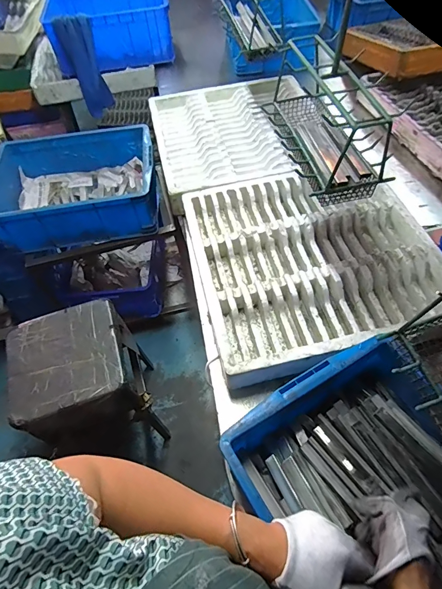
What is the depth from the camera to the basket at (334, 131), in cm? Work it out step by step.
Edge pixels: (287, 43), (376, 188)
Actual size across the line of sight ≈ 31.9 cm
Apparent size = √((376 - 287)² + (188 - 43)²) = 170 px
Focal length ≈ 350 px
Depth = focal length × actual size / apparent size = 350 × 31.9 / 170 = 65.7 cm
